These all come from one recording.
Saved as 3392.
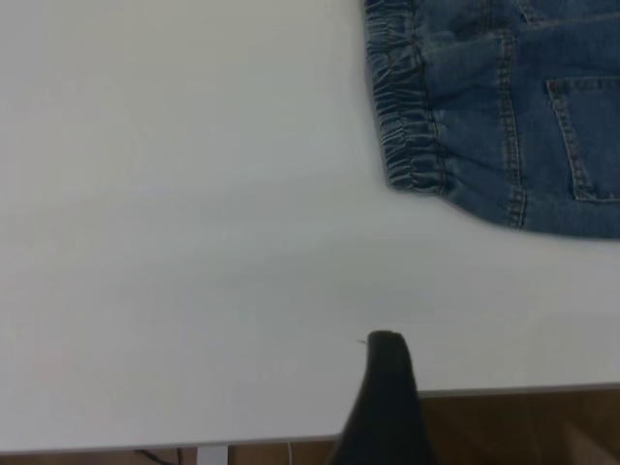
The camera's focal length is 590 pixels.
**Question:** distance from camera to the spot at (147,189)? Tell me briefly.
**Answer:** Somewhere near 51.1 centimetres.

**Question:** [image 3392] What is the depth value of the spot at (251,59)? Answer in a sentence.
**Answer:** Its depth is about 56.4 centimetres.

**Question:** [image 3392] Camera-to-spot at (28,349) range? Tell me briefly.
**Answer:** Looks like 45.9 centimetres.

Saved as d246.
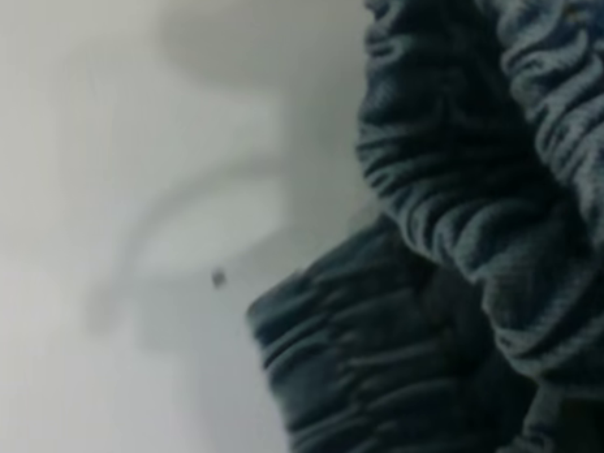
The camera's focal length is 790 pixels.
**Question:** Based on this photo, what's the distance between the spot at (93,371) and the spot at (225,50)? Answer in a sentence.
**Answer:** I get 14.1 centimetres.

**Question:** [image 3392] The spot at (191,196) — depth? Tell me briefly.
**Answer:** 50.7 centimetres from the camera.

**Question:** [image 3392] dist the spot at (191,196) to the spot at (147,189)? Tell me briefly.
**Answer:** About 3.9 centimetres.

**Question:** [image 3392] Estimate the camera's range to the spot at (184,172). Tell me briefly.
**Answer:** Roughly 51.7 centimetres.

